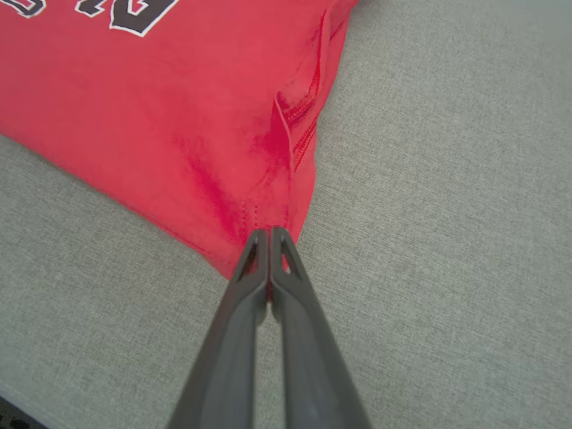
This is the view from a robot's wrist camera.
The spot at pixel column 88, row 211 nearer to the lens than the spot at pixel column 501, row 77?
Options: Yes | No
Answer:
Yes
Say the depth of the spot at pixel column 382, row 258.
Options: 32.6cm | 17.8cm
Answer:
17.8cm
How far apart, point to point, are the spot at pixel column 567, row 342 and the spot at pixel column 517, row 238?
Options: 6.6cm | 43.7cm | 12.4cm | 23.2cm
Answer:
6.6cm
how far apart the spot at pixel column 542, row 38 and the spot at pixel column 382, row 258
Options: 91.6cm | 30.4cm | 158.9cm | 52.8cm
Answer:
30.4cm
what is distance of the spot at pixel column 77, row 95 to the camera
Options: 8.6cm | 4.4cm | 2.3cm | 16.8cm
Answer:
16.8cm
What's the length of the vector from the spot at pixel column 77, row 95 to the spot at pixel column 501, row 77?
Options: 32.2cm | 18.4cm
Answer:
32.2cm
